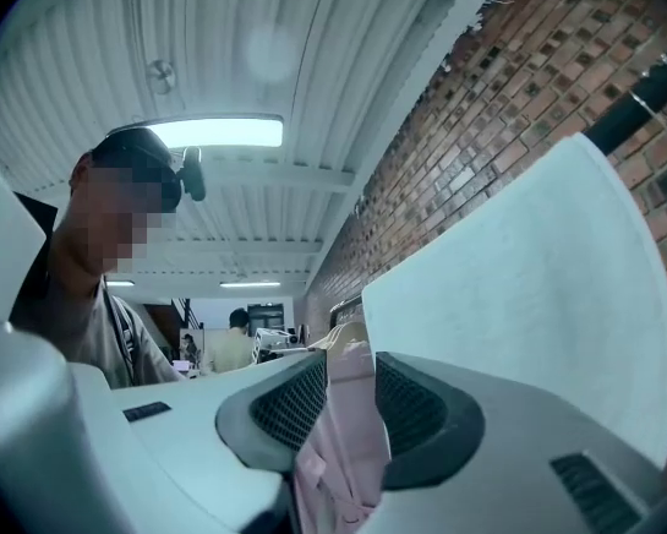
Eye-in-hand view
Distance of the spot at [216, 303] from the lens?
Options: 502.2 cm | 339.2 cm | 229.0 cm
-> 502.2 cm
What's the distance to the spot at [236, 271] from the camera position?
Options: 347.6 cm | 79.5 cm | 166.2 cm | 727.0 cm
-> 347.6 cm
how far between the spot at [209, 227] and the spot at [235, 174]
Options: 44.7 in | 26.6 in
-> 44.7 in
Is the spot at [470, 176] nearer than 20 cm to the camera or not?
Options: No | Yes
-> No
